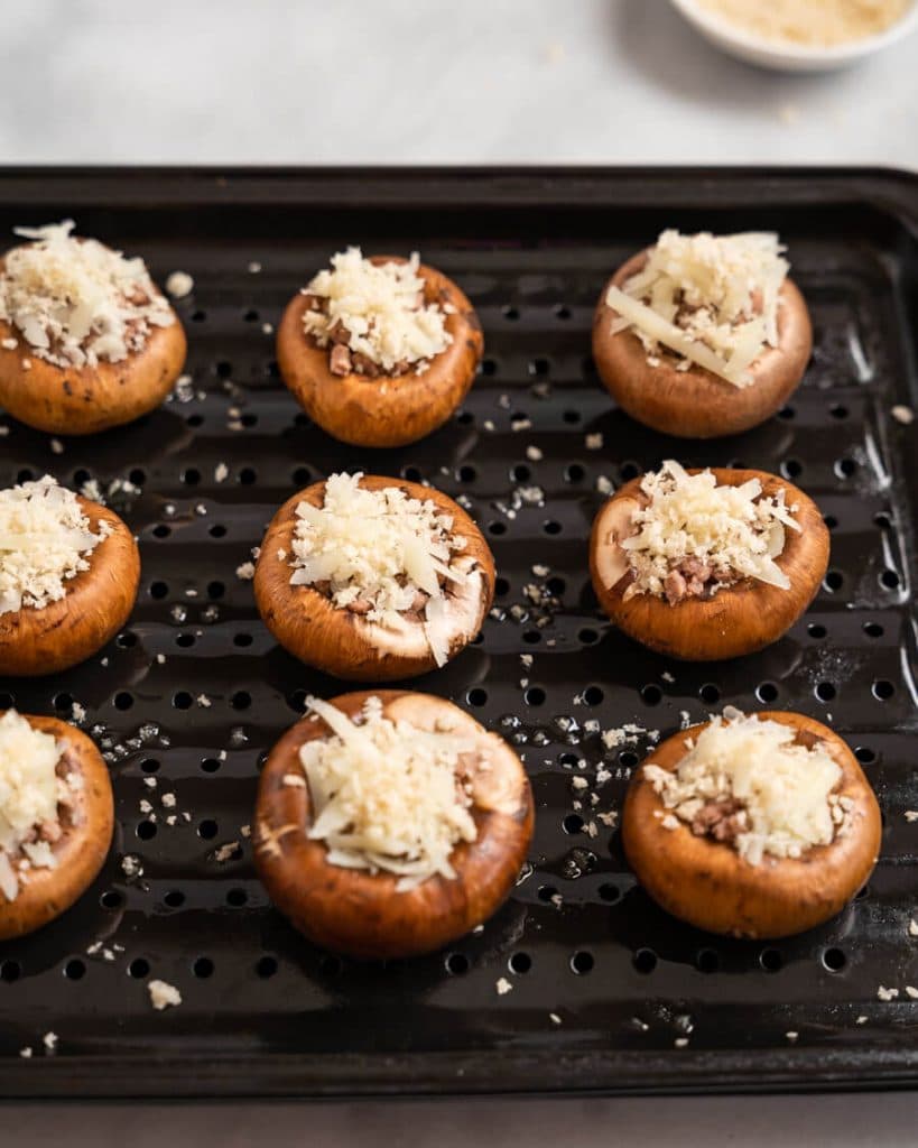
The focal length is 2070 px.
the brown mushroom cap @ (376, 895) z-depth - 387 millimeters
the stuffed mushroom @ (389, 823) distance from the brown mushroom cap @ (376, 895) - 14 millimeters
point-to-point distance the spot at (654, 101)–the spot at (858, 209) - 97 millimeters
the stuffed mushroom @ (389, 823)/the spot at (654, 101) closer to camera - The stuffed mushroom @ (389, 823)
the spot at (889, 562)–the spot at (680, 316) distance - 71 millimeters
